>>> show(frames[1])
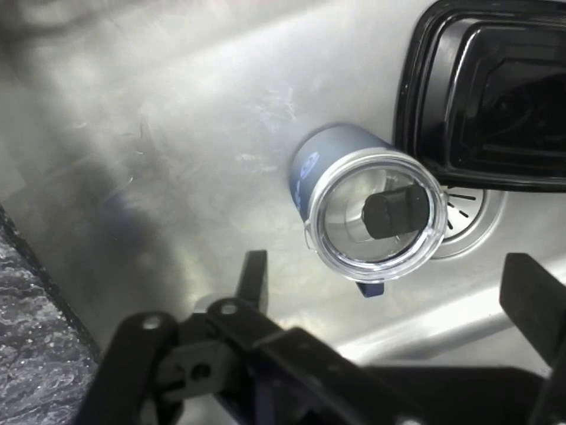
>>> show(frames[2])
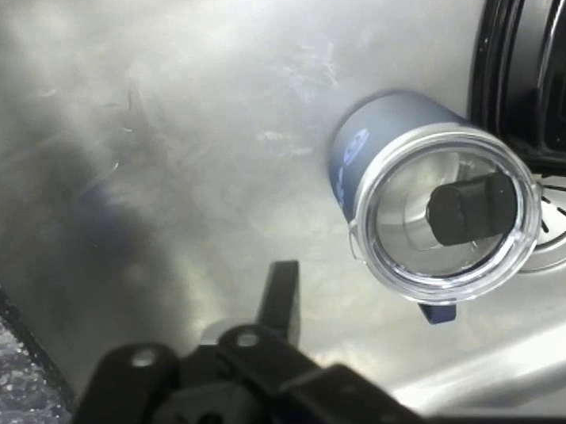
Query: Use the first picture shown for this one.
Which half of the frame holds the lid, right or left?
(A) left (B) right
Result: (B)
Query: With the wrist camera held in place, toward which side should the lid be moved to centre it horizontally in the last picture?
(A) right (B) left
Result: (B)
